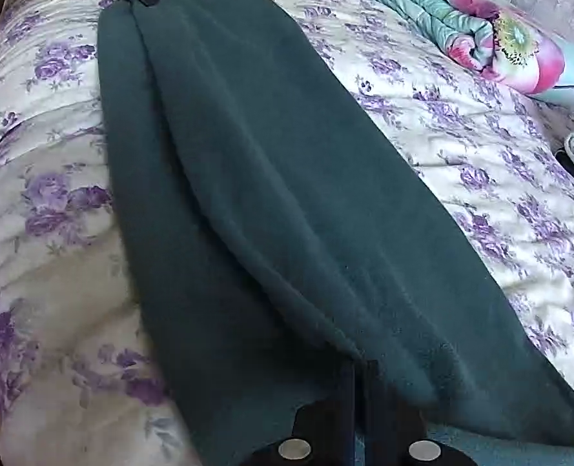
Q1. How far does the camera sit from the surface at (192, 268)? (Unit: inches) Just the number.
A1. 5.8

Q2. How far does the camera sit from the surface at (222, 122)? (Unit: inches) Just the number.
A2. 7.4

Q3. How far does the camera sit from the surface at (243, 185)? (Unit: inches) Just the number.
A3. 6.7

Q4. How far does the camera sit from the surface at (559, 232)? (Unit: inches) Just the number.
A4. 11.3

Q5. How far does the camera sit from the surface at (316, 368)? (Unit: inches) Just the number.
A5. 5.1

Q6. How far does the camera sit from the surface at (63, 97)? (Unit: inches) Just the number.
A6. 8.1

